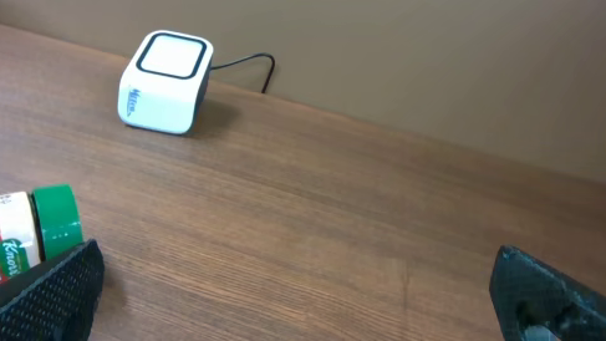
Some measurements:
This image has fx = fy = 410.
- How far ahead of the fingertips is the green lid at pixel (54, 197), measured along the gripper's pointing direction?
- 13.8 centimetres
- Looking at this frame, how far are the fingertips from the white barcode scanner at pixel (167, 72)?
- 41.5 centimetres
- Does the green lid at pixel (54, 197) sit on the left-hand side of the gripper in this picture?
- yes
